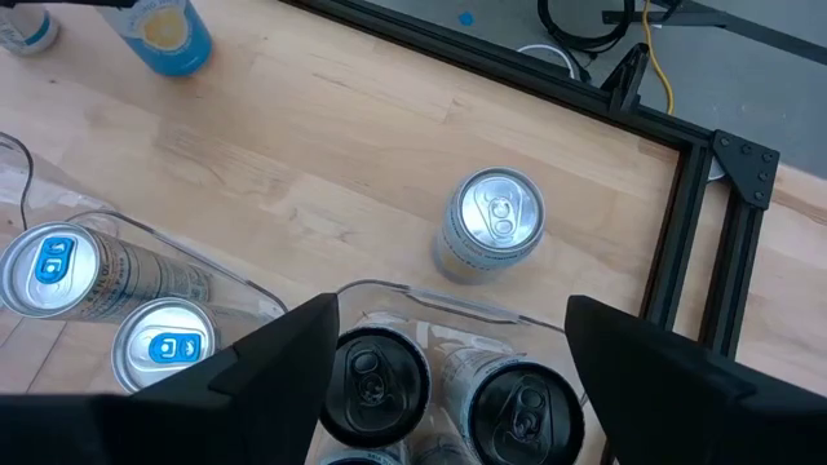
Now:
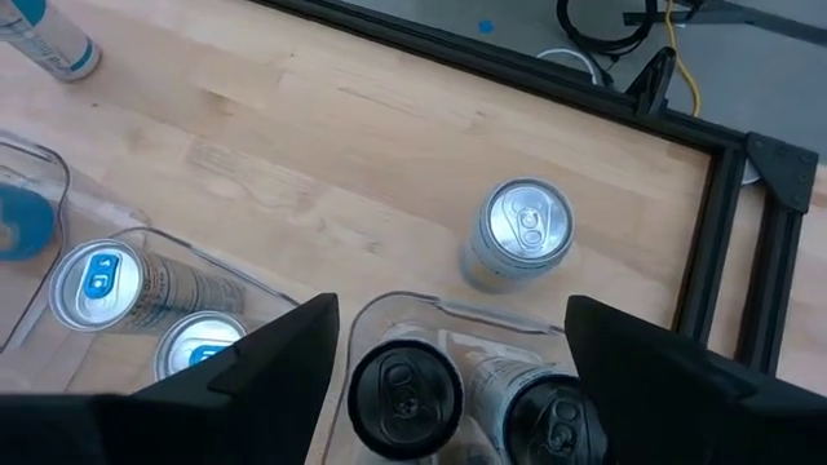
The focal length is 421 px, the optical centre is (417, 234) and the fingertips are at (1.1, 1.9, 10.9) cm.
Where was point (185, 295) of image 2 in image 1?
[147, 281]
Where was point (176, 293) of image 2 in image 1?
[137, 279]
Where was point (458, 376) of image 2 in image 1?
[425, 364]
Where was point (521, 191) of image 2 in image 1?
[493, 181]
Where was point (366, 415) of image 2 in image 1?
[331, 403]
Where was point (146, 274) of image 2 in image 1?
[104, 259]
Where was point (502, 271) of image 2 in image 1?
[473, 261]
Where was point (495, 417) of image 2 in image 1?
[462, 405]
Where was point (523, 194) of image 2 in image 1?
[495, 184]
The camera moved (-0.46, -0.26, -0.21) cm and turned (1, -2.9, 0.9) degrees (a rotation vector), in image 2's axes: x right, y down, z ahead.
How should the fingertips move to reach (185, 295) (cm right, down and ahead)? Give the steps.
In image 1: (147, 281)
Lens distortion: small
Without the rotation = (147, 281) rotated by (-1, 2.9, -0.9) degrees = (176, 291)
Disparity in x = 176 - 185 = -9 px, too small to triangulate
Depth: about 27.3 cm
Right of the camera: about -15.2 cm
Down from the camera: about 4.0 cm
From the fingertips = (right, down, depth) - fingertips = (-15.2, 4.0, 27.3) - (1.1, 1.9, 10.9) = (-16.3, 2.1, 16.4) cm
Would the fingertips close on that exact spot? no
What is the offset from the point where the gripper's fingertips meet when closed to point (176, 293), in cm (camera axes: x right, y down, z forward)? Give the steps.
In image 1: (137, 279)
Lens distortion: small
Without the rotation = (137, 279) rotated by (-1, 2.9, -0.9) degrees = (167, 289)
Disparity in x = 167 - 176 = -9 px, too small to triangulate
Depth: about 26.3 cm
Right of the camera: about -15.2 cm
Down from the camera: about 3.8 cm
From the fingertips = (right, down, depth) - fingertips = (-15.2, 3.8, 26.3) - (1.1, 1.9, 10.9) = (-16.3, 1.9, 15.4) cm
Would the fingertips close on that exact spot? no
